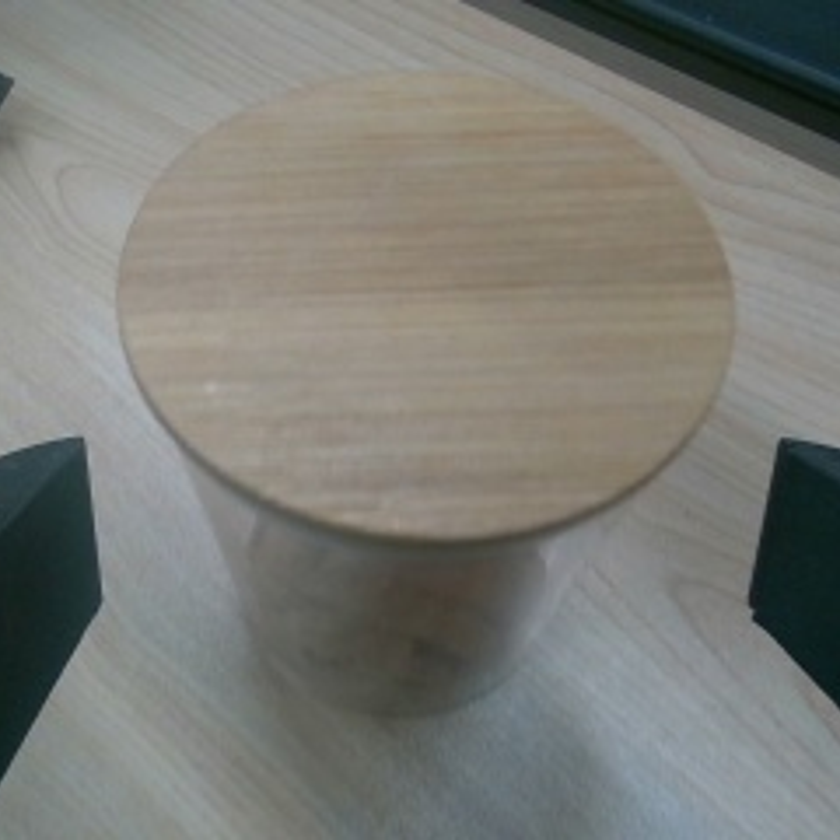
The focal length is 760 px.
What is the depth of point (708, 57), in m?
0.200
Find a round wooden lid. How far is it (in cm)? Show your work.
Location: (425, 295)
Endpoints: (120, 308), (729, 308)
Apparent size = 729 - 120 = 609 px
Actual size: about 5.2 cm
Distance from the camera = focal length * actual size / apparent size = 760 * 5.2 / 609 = 6.5 cm
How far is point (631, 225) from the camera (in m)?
0.070
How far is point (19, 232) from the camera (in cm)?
17.1
